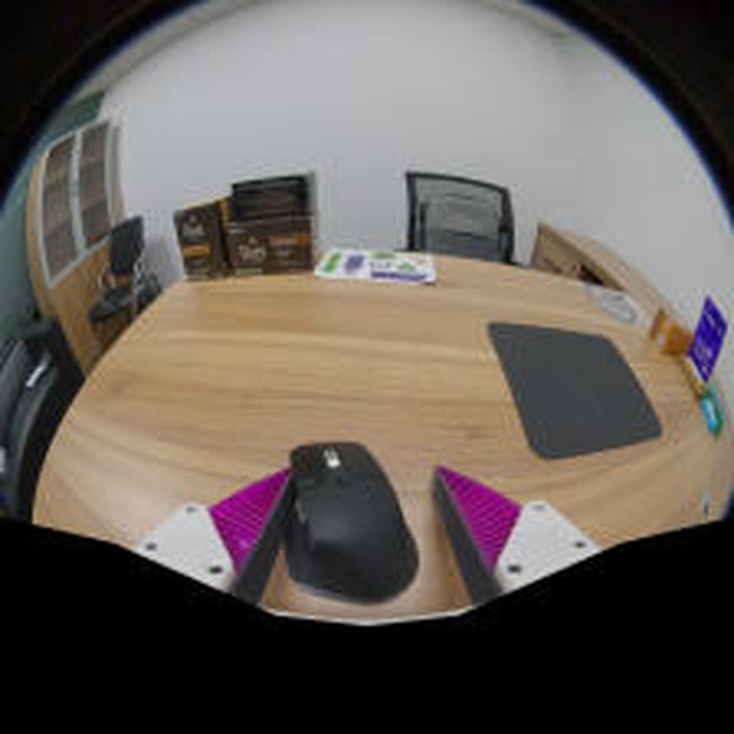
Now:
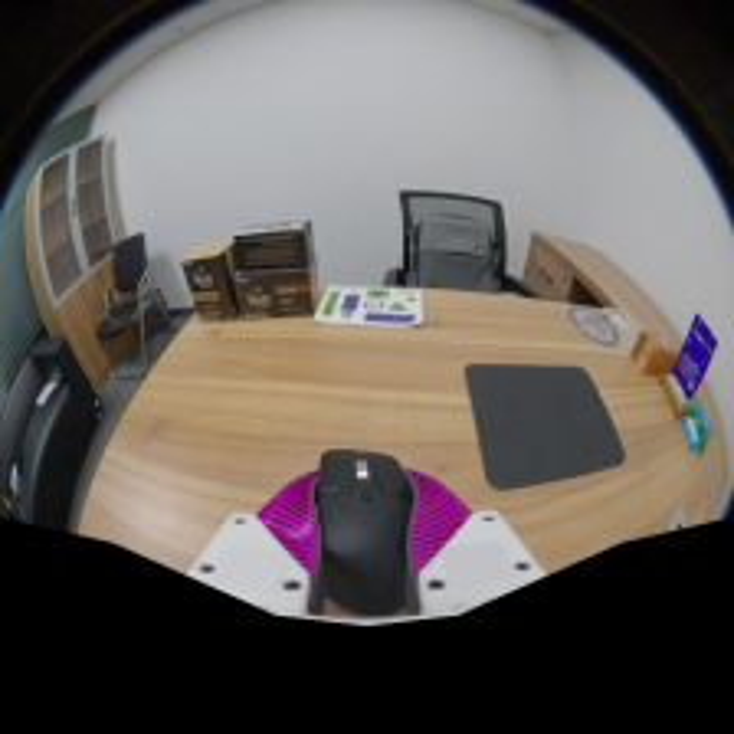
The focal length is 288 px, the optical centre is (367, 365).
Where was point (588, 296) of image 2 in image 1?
[598, 281]
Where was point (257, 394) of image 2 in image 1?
[240, 345]
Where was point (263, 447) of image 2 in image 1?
[240, 402]
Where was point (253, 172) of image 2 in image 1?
[256, 156]
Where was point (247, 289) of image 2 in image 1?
[240, 242]
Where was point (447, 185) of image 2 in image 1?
[452, 174]
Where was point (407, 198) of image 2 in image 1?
[414, 179]
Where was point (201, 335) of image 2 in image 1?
[186, 293]
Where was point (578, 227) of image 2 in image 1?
[583, 224]
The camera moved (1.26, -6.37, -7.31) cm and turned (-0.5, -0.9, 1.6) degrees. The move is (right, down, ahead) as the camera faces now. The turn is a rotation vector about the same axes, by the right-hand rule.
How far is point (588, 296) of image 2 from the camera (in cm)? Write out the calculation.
In image 1: (598, 281)
Lens distortion: too large to triangulate
Estimated depth ≈ 88.5 cm
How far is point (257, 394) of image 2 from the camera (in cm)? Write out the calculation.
In image 1: (240, 345)
Lens distortion: too large to triangulate
Estimated depth ≈ 38.8 cm
